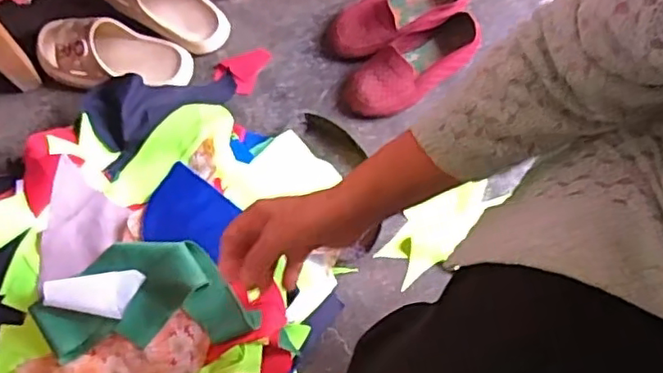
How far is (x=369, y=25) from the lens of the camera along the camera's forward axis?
918 millimetres

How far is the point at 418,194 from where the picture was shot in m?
0.479

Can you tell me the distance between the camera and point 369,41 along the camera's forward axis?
0.911 meters

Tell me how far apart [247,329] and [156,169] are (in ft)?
0.812

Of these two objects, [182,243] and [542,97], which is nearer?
[542,97]

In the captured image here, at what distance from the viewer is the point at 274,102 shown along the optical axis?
0.914 m

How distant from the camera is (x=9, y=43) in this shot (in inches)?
34.50

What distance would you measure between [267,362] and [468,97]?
16.86 inches

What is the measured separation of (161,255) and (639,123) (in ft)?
1.752

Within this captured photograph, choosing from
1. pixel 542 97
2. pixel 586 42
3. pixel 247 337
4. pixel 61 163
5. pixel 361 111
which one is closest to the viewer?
pixel 586 42

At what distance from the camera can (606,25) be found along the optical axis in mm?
318

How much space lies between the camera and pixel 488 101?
1.415ft

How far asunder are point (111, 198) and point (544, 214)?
574 mm

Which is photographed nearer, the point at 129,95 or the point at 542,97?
the point at 542,97

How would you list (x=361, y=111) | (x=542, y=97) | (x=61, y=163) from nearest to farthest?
(x=542, y=97) < (x=61, y=163) < (x=361, y=111)

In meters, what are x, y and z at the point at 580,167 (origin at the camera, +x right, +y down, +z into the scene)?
(0.174, -0.013, 0.415)

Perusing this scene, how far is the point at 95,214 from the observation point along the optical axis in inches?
30.91

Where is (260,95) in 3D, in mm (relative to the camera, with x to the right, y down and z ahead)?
(-103, -133, 920)

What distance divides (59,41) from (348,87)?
417 mm

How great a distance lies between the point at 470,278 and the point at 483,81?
0.464 feet

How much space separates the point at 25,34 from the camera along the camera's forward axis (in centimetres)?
99.8

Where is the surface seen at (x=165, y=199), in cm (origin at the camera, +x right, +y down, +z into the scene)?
(-20.6, 1.8, 78.8)

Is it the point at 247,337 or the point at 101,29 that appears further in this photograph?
the point at 101,29
